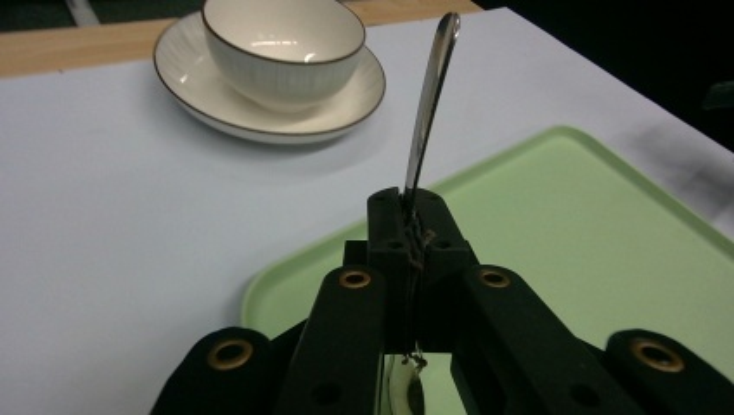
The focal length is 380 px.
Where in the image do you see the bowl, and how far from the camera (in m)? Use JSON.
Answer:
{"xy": [283, 47], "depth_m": 0.312}

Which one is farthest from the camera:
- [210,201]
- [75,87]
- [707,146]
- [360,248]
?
[707,146]

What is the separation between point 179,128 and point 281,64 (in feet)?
0.33

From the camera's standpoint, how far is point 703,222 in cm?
33.2

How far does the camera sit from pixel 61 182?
0.750 ft

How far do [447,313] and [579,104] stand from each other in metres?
0.46

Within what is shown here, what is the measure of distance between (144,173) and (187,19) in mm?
151

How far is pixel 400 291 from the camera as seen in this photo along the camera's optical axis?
0.08 meters

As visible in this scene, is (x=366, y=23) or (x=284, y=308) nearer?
(x=284, y=308)

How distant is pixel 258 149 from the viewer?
0.28m

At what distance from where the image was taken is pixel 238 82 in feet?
0.85

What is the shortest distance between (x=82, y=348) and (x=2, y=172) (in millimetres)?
131

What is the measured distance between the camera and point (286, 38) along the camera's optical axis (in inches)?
12.28

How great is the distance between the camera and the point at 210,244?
0.23m

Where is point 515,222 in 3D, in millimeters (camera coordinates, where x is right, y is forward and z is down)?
(116, 294, 11)

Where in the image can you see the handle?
[428, 104]

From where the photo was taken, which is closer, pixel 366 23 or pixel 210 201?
pixel 210 201

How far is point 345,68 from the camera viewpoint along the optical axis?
261mm

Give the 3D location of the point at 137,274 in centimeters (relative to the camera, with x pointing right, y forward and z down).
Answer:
(-12.6, 20.5, 3.6)
